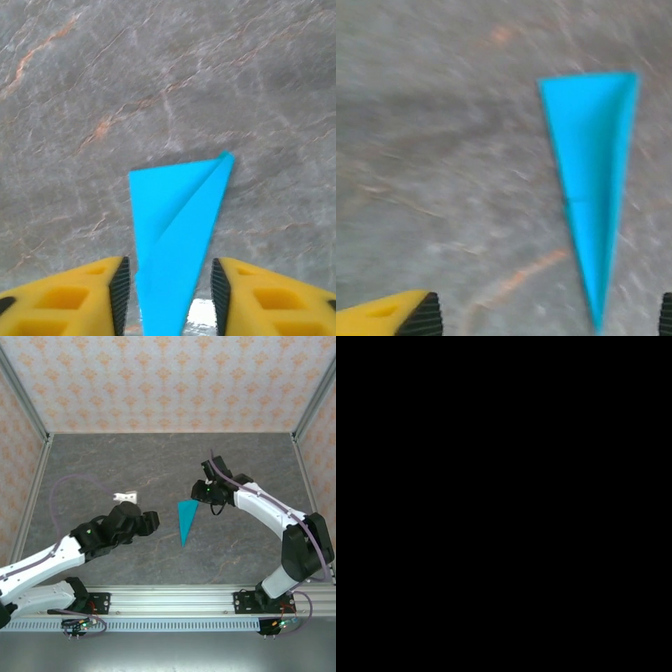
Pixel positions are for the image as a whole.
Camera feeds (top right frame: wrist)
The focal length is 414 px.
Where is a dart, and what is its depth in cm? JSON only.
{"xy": [592, 178], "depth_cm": 30.5}
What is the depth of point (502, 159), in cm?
28.7
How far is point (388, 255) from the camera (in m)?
0.237
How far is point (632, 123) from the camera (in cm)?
35.1
